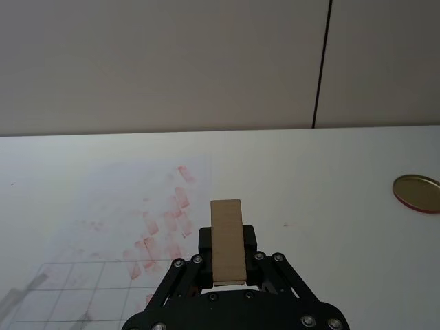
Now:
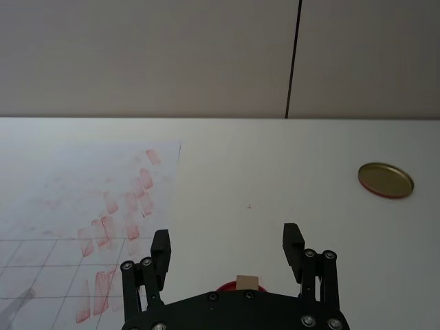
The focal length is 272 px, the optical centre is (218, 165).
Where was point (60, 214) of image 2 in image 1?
[104, 235]
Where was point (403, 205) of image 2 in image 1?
out of view
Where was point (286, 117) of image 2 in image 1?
[313, 126]
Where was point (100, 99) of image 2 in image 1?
[129, 115]
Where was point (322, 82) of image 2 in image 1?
[351, 91]
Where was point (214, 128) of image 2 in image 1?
[243, 141]
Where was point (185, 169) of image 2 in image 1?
[218, 186]
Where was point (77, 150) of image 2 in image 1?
[111, 168]
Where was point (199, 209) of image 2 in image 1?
hidden
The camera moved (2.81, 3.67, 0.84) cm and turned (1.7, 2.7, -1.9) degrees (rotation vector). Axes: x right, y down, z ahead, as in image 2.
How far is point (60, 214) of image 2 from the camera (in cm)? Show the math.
In image 1: (104, 235)
Lens distortion: small
Without the rotation = (104, 235) rotated by (-1.7, -2.7, 1.9) degrees = (85, 241)
Parallax in y = 241 - 214 = 27 px
Pixels from centre = 241 - 165 = 76 px
Depth = (focal length × move down - pixels from centre × move ahead) / parallax = (272 × 3.67 - 76 × 0.84) / 27 = (998.24 - 63.84) / 27 = 934.4 / 27 = 34.6 cm
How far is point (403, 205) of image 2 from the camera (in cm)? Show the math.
In image 1: out of view, so can't triangulate
Estimated depth ≈ 32.8 cm
